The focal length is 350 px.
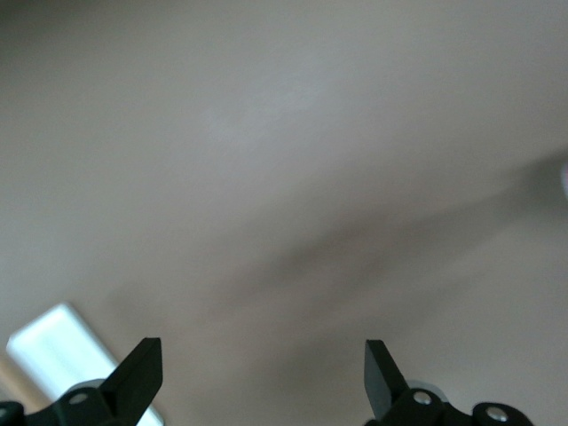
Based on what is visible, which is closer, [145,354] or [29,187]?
[145,354]

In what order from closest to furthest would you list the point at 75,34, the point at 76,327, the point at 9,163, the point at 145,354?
the point at 145,354 → the point at 75,34 → the point at 9,163 → the point at 76,327

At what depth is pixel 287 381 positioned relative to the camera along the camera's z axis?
1.600 feet

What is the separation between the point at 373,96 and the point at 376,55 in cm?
4.5

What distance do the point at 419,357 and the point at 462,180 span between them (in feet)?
0.808

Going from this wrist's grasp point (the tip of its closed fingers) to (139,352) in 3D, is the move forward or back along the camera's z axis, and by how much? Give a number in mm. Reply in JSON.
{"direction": "back", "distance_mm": 30}

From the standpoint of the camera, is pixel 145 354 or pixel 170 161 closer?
pixel 145 354

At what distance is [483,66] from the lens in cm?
39.2

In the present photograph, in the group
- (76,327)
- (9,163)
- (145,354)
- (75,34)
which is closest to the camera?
(145,354)

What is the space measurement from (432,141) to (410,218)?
0.319 ft

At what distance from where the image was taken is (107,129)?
42.2 centimetres

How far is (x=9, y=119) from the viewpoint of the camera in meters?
0.423

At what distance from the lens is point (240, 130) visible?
416 mm

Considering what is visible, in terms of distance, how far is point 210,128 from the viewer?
0.417m

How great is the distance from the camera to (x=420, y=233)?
436 mm

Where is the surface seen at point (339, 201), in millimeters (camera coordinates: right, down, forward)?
(66, -19, 431)

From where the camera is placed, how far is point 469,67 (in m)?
0.392

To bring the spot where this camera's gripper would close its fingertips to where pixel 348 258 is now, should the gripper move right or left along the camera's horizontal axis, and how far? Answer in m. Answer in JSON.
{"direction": "right", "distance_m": 0.090}

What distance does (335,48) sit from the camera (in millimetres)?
393

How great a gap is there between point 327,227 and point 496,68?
0.269 m

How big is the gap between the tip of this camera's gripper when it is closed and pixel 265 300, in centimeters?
30.3

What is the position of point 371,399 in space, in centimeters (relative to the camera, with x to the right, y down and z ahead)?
(3.4, 7.4, 13.9)

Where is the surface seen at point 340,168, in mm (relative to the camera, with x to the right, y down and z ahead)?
(66, -60, 422)

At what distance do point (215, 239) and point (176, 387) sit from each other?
0.234 meters

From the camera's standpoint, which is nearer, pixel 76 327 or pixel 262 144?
pixel 262 144

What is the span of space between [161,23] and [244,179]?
0.202m

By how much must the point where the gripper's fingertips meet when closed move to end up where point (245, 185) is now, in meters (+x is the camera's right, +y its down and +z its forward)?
(-0.041, -0.101, 0.266)
